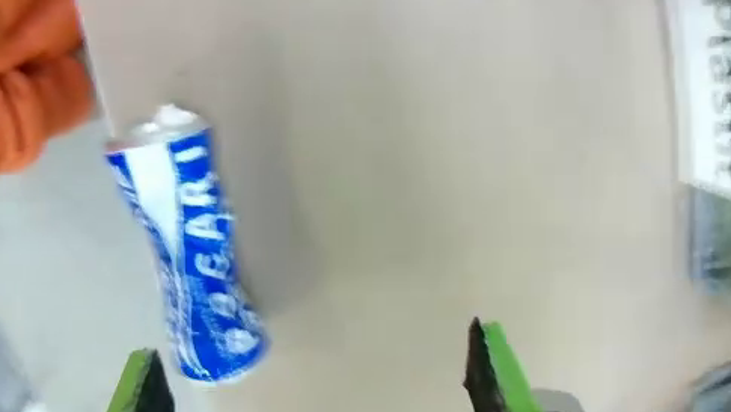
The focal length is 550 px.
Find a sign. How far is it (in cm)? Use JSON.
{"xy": [718, 85], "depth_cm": 20.0}
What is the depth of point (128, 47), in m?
0.263
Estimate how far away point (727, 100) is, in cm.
19.7
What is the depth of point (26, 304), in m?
1.440
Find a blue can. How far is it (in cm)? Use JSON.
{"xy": [184, 258], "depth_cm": 25.0}
